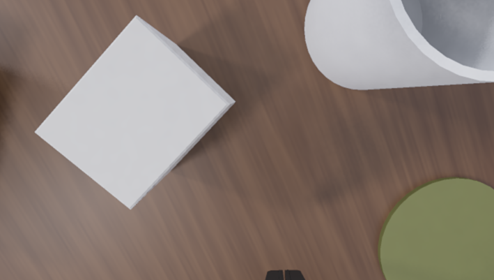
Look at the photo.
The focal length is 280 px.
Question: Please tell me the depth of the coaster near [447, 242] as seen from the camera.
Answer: 7.8in

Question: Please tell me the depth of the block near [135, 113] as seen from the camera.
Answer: 4.8in

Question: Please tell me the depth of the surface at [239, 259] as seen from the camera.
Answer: 8.0in

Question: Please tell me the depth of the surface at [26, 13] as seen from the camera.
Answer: 7.1in

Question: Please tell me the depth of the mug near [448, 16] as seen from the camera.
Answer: 6.0in

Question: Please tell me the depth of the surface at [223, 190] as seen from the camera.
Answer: 7.7in

